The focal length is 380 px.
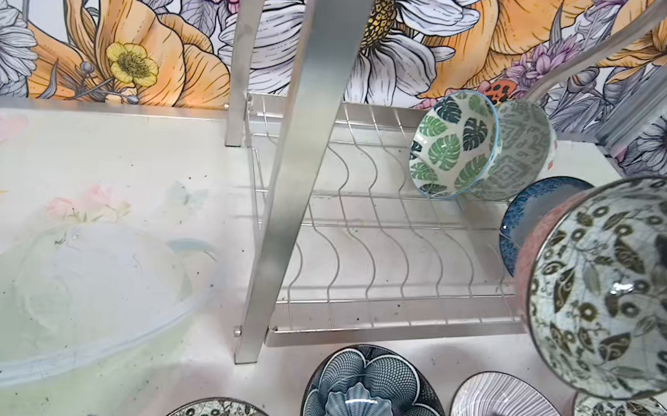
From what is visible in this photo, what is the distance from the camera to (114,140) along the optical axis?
44.6cm

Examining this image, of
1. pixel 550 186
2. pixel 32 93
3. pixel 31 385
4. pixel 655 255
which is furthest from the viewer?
pixel 32 93

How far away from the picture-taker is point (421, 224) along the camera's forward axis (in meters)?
0.502

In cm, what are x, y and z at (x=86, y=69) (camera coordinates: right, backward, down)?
(-31.4, -46.4, -16.5)

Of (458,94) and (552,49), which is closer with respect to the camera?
(458,94)

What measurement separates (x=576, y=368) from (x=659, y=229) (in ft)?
0.307

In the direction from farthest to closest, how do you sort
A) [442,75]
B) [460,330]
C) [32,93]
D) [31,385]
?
1. [442,75]
2. [32,93]
3. [460,330]
4. [31,385]

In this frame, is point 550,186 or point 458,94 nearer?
point 550,186

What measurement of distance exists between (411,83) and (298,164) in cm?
47.7

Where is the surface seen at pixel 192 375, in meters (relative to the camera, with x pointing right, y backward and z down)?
(-0.123, -0.318, 0.136)

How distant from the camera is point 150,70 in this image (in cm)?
48.6

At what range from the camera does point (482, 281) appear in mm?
472

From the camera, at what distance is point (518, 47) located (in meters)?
0.604

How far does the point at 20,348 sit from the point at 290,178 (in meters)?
0.289

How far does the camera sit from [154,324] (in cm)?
33.3

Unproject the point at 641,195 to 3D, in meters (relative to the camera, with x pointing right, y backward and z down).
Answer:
(0.179, -0.244, -0.006)

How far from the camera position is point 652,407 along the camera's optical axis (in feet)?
1.223

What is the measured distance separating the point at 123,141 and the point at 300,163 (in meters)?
0.371

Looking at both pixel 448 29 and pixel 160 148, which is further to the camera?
pixel 448 29

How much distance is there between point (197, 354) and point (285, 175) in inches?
8.99

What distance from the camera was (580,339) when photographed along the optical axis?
26.7cm

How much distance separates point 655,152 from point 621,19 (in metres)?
0.260

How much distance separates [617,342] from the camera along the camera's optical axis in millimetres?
265
